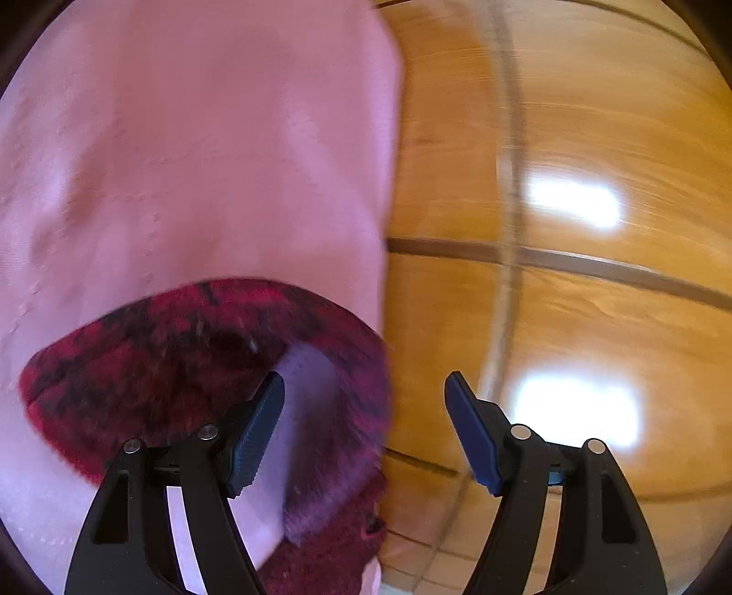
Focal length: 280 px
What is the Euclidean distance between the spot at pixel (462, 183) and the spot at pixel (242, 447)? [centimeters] Close to 30.5 centimeters.
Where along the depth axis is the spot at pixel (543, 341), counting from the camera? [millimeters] About 273 millimeters.
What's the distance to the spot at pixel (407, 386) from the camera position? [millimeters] Roughly 386 millimeters.
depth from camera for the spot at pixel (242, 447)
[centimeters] Maybe 7.3 centimeters.
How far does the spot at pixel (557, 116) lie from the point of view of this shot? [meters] The depth is 0.200 meters.
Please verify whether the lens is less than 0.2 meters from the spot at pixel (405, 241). nope
